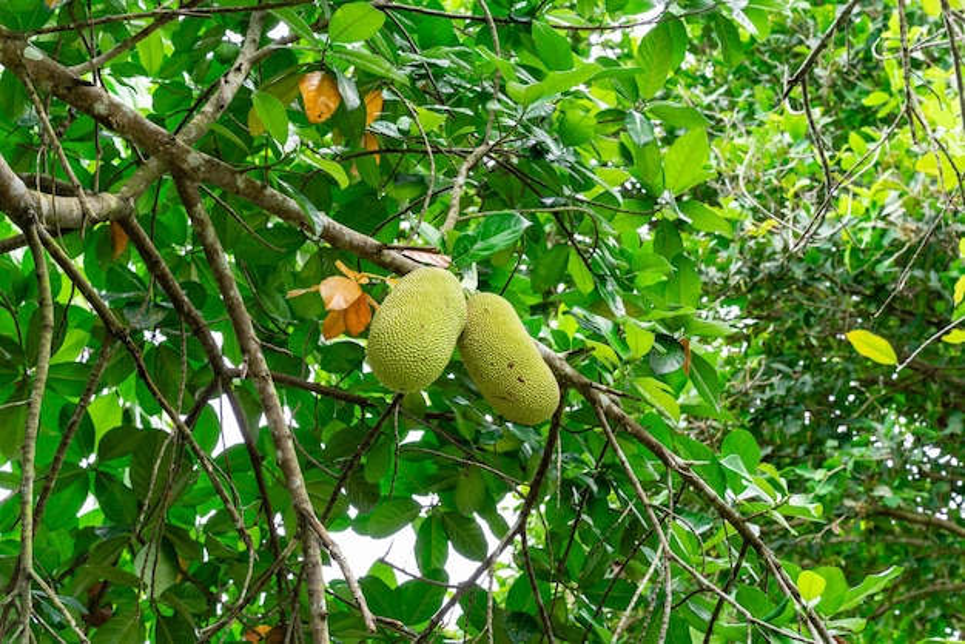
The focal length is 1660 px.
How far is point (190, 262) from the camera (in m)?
3.943
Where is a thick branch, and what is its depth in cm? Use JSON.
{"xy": [272, 416], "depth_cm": 299.4}
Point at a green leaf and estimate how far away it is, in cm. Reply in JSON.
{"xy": [551, 83], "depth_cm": 301.3}
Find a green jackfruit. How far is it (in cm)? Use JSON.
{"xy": [506, 361], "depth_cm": 287.4}
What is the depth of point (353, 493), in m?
3.748
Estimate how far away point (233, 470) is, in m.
3.768
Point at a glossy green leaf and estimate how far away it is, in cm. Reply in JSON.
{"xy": [654, 60], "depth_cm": 340.7}
